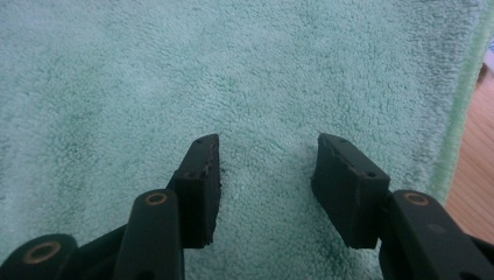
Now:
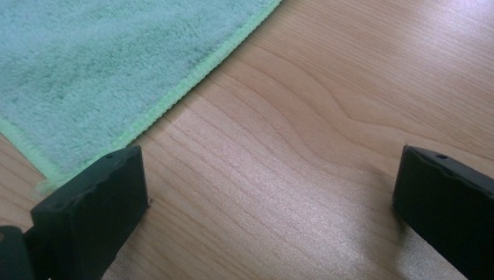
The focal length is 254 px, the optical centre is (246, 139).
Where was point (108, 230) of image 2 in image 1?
on the gripper
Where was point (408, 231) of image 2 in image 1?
on the gripper
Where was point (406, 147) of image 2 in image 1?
on the gripper
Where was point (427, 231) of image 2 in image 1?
on the gripper
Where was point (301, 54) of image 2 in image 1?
out of view
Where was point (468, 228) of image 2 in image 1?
on the gripper
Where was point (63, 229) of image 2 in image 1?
on the gripper
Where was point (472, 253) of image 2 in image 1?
on the gripper
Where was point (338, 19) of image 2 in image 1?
out of view
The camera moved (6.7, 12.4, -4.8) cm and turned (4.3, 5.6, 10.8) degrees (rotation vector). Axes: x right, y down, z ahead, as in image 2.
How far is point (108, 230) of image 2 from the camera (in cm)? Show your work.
Match in image 1: it moves with the camera, so can't triangulate
Depth ≈ 6.5 cm
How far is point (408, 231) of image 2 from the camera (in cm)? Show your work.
Match in image 1: it moves with the camera, so can't triangulate
Depth ≈ 9.2 cm
